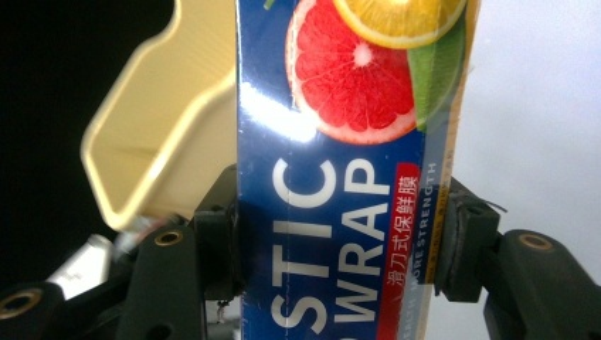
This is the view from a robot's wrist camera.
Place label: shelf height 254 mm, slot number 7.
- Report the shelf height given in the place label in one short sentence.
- The shelf height is 254 mm.
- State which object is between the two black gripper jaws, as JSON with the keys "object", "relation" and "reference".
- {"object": "plastic wrap box", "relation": "between", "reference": "black gripper jaws"}
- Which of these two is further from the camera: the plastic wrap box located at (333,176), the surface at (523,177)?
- The surface at (523,177).
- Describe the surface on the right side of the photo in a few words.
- A plain, pale whitish surface
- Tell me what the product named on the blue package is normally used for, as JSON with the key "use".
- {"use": "covering or wrapping food to keep it fresh"}
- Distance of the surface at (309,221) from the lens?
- 0.077 meters.
